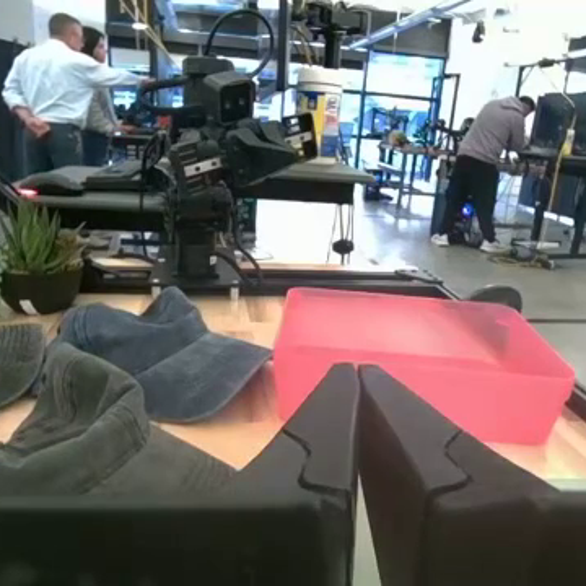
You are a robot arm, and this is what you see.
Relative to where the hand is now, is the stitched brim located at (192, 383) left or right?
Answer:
Left
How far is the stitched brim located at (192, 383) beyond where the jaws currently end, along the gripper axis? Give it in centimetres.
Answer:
Approximately 30.7 cm
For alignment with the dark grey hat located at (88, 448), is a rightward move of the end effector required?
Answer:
No
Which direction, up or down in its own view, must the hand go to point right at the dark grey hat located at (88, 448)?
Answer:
Down
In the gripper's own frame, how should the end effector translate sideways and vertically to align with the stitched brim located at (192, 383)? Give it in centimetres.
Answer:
Left: 11.5 cm; down: 17.7 cm
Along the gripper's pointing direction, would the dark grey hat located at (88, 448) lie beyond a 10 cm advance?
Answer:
Yes
